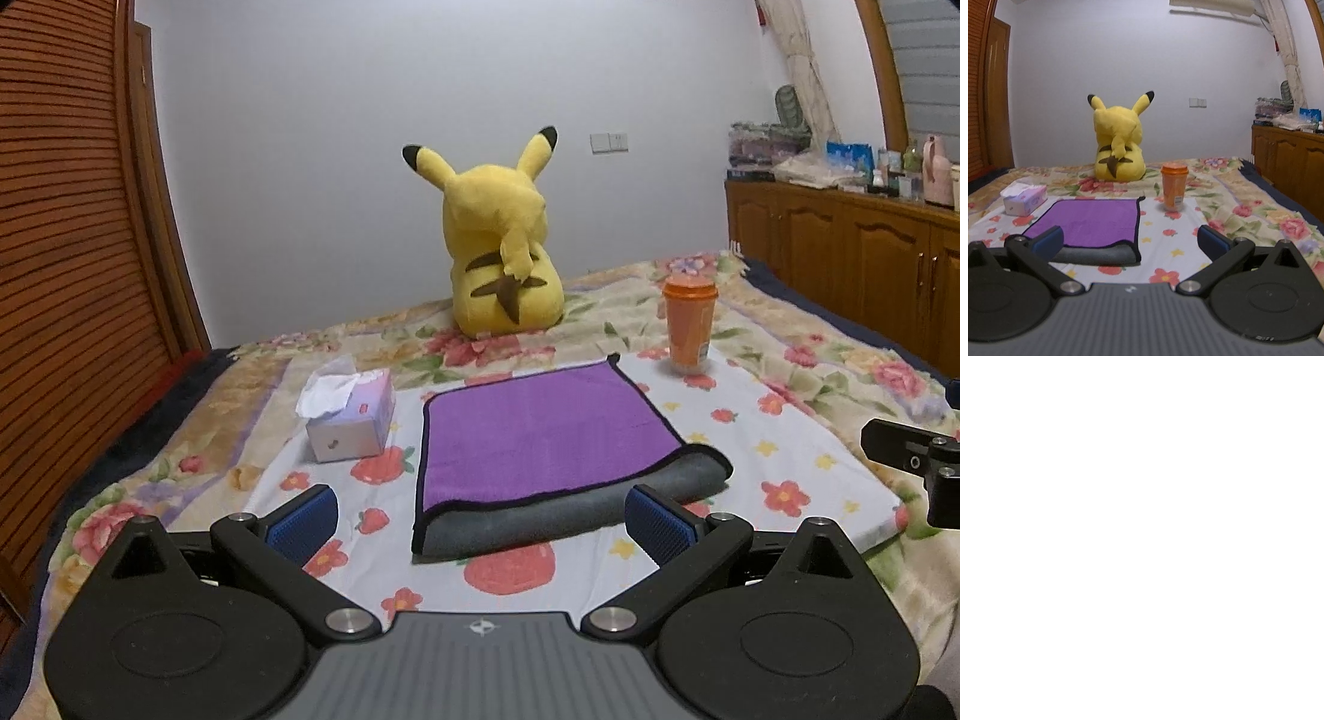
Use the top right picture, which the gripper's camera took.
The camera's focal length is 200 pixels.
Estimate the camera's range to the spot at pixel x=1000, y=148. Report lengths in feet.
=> ~5.4 ft
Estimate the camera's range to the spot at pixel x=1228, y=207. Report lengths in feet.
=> ~2.1 ft
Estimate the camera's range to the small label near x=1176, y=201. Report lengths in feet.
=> ~1.9 ft
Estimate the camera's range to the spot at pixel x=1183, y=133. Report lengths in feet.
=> ~6.1 ft
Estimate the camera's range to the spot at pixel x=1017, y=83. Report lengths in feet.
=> ~5.5 ft
